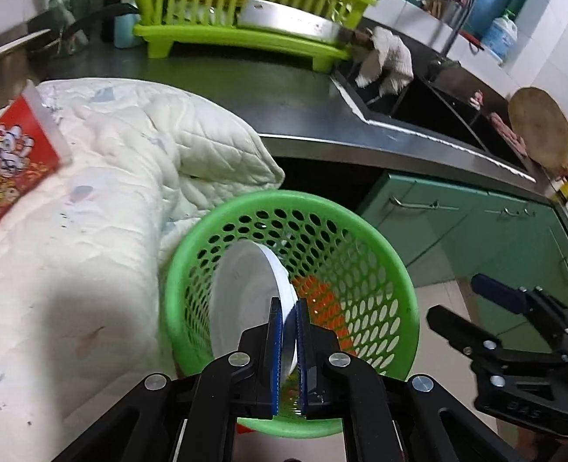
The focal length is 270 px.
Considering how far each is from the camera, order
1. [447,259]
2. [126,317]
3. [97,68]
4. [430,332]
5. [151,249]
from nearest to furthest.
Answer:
[126,317] → [151,249] → [97,68] → [447,259] → [430,332]

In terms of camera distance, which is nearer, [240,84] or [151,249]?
[151,249]

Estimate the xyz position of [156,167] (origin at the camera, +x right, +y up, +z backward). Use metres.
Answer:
(-0.114, 0.058, -0.219)

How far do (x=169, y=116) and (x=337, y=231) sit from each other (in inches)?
9.68

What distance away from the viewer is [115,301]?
143mm

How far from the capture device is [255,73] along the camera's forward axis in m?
0.373

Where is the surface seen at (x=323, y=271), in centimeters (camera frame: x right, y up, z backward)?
(6.1, -6.3, -40.9)

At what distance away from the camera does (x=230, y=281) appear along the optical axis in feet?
0.564

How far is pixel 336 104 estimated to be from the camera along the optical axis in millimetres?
372

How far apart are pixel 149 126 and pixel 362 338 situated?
367mm

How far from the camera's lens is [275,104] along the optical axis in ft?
1.068

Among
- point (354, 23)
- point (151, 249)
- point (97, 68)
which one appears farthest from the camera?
point (354, 23)

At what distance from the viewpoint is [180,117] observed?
251mm

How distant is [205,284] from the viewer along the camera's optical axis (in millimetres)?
319

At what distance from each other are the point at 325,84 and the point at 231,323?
16.15 inches

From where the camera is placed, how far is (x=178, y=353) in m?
0.194

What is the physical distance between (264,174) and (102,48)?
461mm

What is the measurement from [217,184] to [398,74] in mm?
358

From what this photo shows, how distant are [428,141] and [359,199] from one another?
16.4 cm

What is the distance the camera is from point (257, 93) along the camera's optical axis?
33.2 centimetres

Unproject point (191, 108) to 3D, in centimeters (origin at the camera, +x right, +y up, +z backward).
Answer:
(-10.1, 13.5, -26.2)

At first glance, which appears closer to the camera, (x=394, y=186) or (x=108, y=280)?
(x=108, y=280)

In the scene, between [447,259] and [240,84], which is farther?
[447,259]
